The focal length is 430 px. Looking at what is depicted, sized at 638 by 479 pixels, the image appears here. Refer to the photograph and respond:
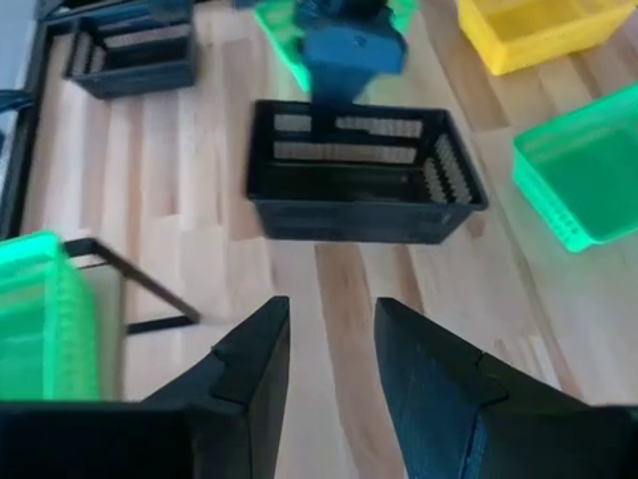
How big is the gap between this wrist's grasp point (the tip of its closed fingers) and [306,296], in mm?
290

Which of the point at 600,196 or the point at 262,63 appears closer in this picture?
the point at 600,196

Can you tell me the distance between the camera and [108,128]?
514 millimetres

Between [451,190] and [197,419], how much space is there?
320mm

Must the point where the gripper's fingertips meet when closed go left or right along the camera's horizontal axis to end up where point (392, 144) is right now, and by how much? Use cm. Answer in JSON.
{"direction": "right", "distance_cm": 5.5}

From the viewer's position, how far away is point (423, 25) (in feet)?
1.728

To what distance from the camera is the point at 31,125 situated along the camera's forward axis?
0.519 meters

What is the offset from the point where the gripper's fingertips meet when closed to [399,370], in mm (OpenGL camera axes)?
(11, -6, 22)

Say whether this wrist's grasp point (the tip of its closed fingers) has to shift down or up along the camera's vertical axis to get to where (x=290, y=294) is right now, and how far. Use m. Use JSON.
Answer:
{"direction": "down", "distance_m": 0.031}

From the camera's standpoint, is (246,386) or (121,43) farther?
(121,43)

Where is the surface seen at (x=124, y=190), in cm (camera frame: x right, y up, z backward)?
(-21.8, 5.4, -47.1)

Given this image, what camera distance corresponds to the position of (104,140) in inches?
19.92

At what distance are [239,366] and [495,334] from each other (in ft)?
1.127

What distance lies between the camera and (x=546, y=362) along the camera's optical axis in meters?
0.352

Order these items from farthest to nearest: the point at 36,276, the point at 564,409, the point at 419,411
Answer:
the point at 36,276, the point at 419,411, the point at 564,409

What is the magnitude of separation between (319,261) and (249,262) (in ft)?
0.226

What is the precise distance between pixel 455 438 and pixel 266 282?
350mm

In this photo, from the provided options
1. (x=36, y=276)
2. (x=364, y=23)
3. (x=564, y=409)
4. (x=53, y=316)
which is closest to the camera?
(x=564, y=409)

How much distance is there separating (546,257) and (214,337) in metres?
0.307

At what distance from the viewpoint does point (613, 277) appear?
1.230 ft

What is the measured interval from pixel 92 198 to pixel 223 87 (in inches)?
8.01

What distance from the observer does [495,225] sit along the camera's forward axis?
0.407 m

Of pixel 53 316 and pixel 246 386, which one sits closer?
pixel 246 386

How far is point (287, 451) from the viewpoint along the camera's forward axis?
34.3cm

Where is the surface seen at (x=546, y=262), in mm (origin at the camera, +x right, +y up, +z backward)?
(200, -21, -386)

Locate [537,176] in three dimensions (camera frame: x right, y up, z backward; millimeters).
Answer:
(180, 52, -362)

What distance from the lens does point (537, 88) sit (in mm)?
469
